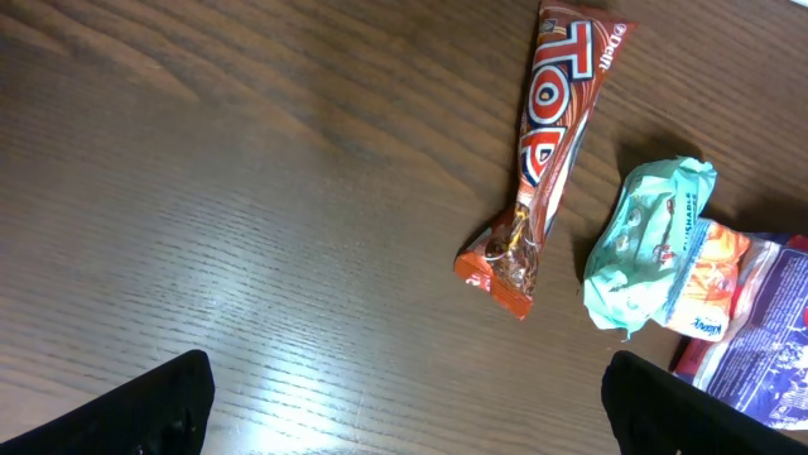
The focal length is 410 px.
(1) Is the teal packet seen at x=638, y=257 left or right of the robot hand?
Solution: From the hand's current position, the teal packet seen at x=638, y=257 is to the right.
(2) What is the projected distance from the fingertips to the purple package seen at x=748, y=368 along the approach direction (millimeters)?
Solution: Ignoring sideways offset, the purple package seen at x=748, y=368 is ahead of the fingertips along the tool axis by 131 mm.
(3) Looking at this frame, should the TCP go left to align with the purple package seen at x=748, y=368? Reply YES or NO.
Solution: NO
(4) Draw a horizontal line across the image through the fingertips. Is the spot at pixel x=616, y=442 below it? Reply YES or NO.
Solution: YES.
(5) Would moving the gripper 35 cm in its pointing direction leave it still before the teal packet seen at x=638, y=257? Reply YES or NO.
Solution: NO
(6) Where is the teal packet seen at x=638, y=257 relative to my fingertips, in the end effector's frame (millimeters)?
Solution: Using the gripper's own axes, the move from the fingertips to the teal packet seen at x=638, y=257 is 137 mm to the right, 50 mm down and 140 mm forward.
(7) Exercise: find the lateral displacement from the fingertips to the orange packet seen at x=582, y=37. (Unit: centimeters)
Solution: The lateral move that lines the hand up with the orange packet seen at x=582, y=37 is 9.3 cm to the right.
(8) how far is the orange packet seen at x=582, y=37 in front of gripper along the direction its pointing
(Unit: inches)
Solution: The forward distance from the fingertips along the gripper's pointing direction to the orange packet seen at x=582, y=37 is 6.6 in.
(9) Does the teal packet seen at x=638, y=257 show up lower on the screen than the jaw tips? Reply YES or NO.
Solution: NO.
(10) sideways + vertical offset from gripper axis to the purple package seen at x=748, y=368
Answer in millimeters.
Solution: To line the gripper up with the purple package seen at x=748, y=368 in its own frame, it should move 227 mm to the right and 130 mm down.
